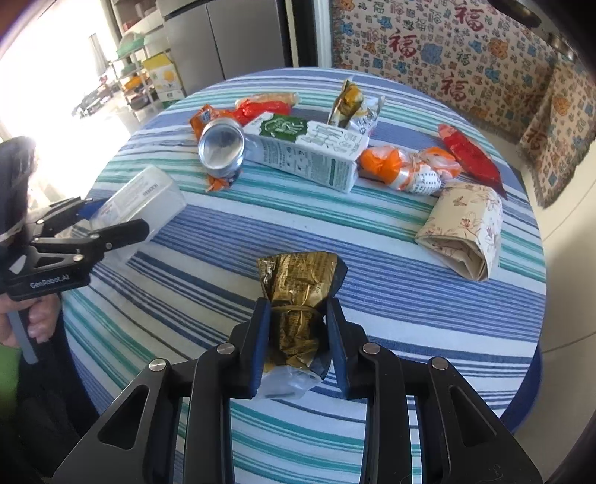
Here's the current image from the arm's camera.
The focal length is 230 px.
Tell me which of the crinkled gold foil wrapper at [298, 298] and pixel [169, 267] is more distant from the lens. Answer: Pixel [169, 267].
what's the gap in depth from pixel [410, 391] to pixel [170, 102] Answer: 122 centimetres.
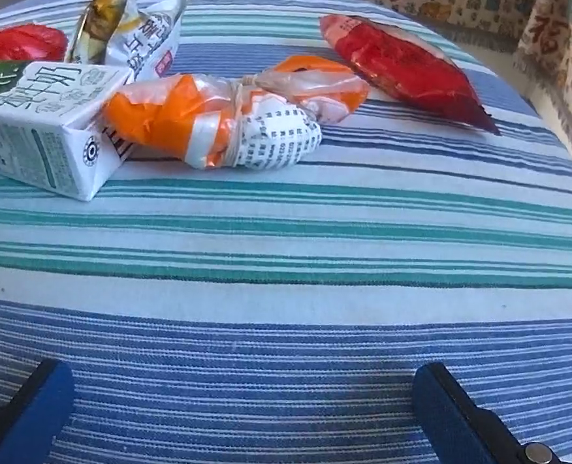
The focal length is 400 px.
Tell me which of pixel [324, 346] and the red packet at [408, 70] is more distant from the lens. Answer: The red packet at [408, 70].
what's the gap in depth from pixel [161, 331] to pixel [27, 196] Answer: 3 centimetres.
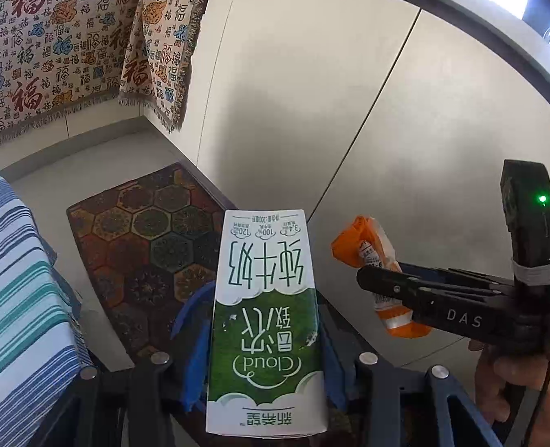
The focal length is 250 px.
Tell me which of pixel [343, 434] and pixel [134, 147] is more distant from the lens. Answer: Pixel [134, 147].
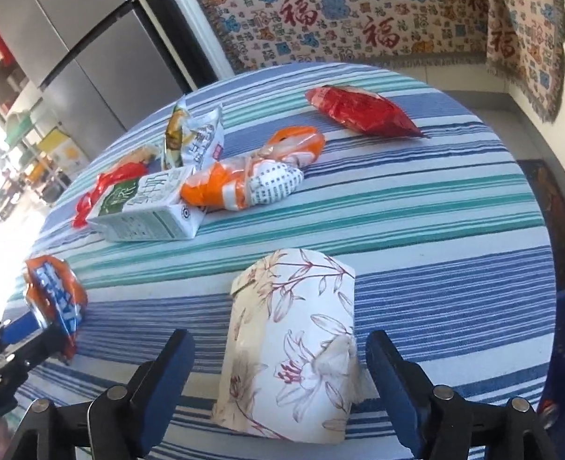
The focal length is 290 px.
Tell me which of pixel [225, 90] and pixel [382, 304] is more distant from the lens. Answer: Pixel [225, 90].
